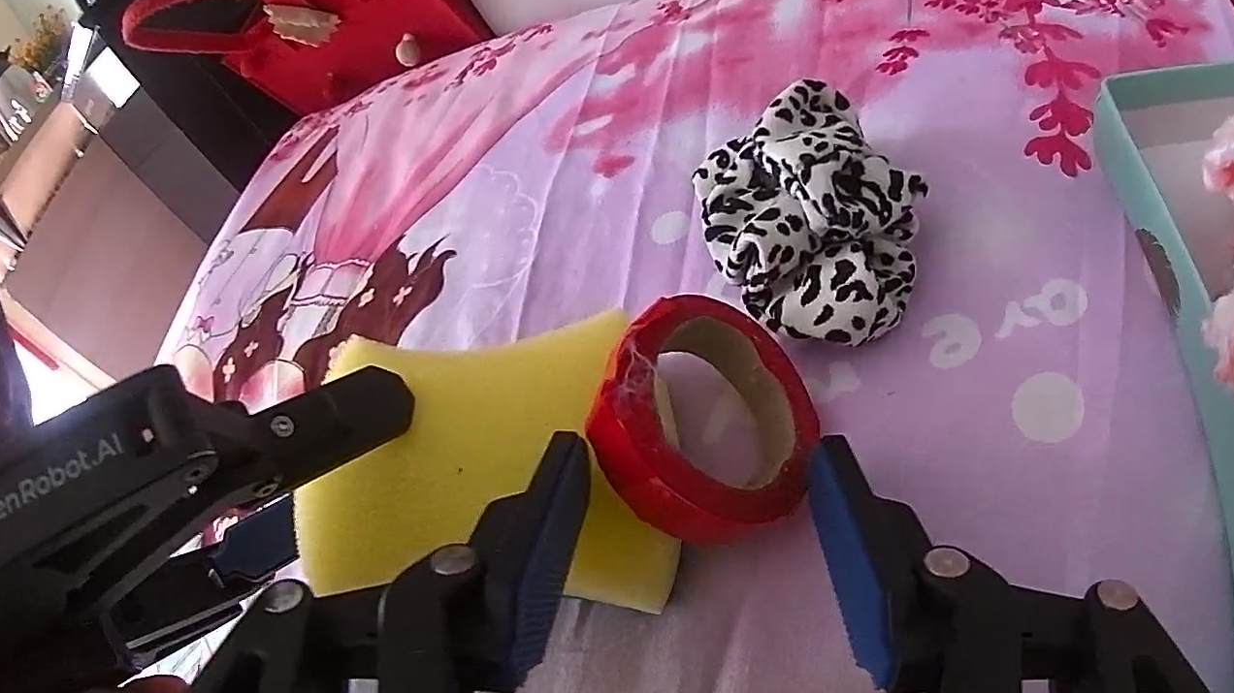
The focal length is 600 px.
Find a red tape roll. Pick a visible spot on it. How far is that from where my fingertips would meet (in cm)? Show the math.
Where the fingertips would meet: at (697, 457), depth ~ 12.9 cm
Red tape roll: at (646, 471), depth ~ 10.8 cm
Forward = object depth - fingertip depth = 10.8 - 12.9 = -2.1 cm
Right of the fingertips ~ -1.0 cm
Down from the fingertips ~ -0.3 cm
Straight-line distance = sqrt(forward**2 + right**2 + down**2) = sqrt((-2.1)**2 + (-1.0)**2 + (-0.3)**2) = 2.3 cm
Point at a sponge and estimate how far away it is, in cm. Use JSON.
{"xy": [490, 410], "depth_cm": 13.8}
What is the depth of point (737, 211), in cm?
16.2
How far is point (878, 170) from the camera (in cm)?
14.1
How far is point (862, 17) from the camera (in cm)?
23.8
